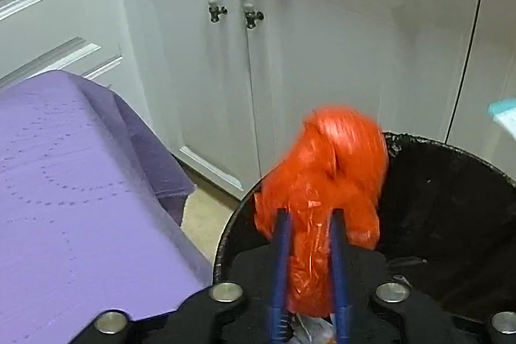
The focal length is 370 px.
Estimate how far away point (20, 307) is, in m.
0.136
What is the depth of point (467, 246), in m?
0.352
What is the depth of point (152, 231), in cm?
19.0
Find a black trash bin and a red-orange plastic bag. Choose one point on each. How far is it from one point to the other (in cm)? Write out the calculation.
Black trash bin: pixel (461, 231), depth ≈ 35.8 cm
Red-orange plastic bag: pixel (334, 168), depth ≈ 14.4 cm
Gap across the image ≈ 17.3 cm
Depth gap = 35.8 - 14.4 = 21.4 cm
Total distance = √(gap across the image² + depth gap²) = √(17.3² + 21.4²) = 27.5 cm
